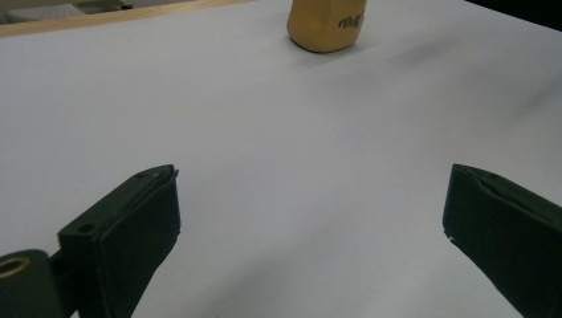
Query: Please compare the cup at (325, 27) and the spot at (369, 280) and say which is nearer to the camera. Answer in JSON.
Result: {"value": "spot at (369, 280)"}
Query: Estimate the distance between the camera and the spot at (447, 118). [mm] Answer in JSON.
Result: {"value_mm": 250}
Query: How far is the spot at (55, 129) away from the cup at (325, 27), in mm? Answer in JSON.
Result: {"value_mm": 251}
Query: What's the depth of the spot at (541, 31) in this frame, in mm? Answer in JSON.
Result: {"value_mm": 440}
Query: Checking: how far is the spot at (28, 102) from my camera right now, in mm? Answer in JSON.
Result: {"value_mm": 213}
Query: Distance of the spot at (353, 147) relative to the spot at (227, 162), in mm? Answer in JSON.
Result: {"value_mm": 92}
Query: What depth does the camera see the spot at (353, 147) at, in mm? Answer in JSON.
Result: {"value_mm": 211}
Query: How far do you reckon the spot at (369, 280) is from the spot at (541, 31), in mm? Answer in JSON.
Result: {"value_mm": 531}
